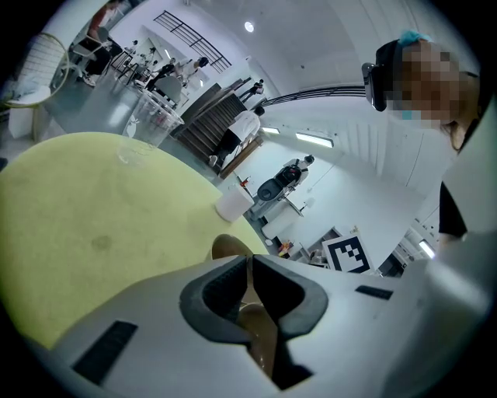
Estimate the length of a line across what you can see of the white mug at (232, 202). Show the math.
Actual size ≈ 8.2 cm
Opposite edges: (223, 192), (243, 213)
Size in pixels = sqrt((243 - 223)^2 + (213 - 192)^2) = 29 px
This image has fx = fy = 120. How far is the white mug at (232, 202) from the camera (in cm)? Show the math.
Depth = focal length * actual size / size in pixels = 120 * 8.2 / 29 = 33.9 cm
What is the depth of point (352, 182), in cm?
179.2
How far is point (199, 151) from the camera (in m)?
2.267
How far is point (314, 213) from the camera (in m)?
2.010
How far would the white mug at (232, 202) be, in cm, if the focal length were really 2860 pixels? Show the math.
Depth = focal length * actual size / size in pixels = 2860 * 8.2 / 29 = 808.7 cm
